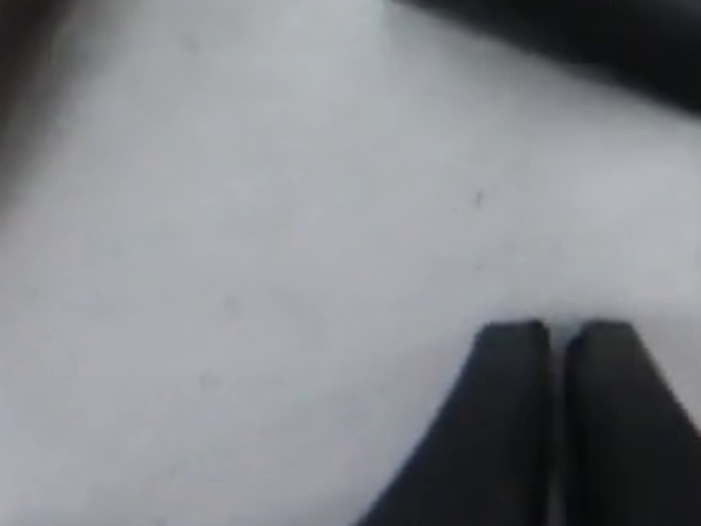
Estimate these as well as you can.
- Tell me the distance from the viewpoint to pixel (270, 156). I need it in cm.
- About 12.0 cm.
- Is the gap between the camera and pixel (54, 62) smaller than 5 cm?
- no
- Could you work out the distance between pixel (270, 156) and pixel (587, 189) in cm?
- They're about 3.1 cm apart.
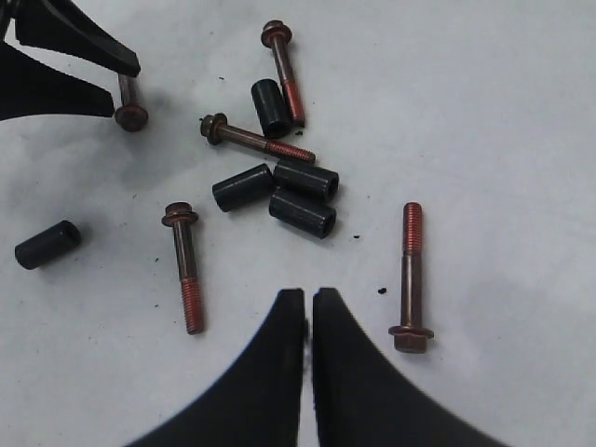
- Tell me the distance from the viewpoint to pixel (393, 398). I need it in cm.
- About 6.9 cm.
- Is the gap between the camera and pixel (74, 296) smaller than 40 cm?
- yes
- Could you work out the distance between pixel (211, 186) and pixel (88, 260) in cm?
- They're about 9.0 cm apart.
